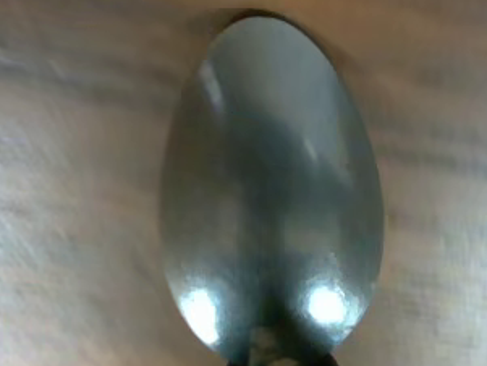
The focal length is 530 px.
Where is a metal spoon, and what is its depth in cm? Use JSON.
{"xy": [272, 190], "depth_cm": 7.0}
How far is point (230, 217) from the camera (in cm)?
7.3
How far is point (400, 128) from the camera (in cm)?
7.0
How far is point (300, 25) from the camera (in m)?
0.063
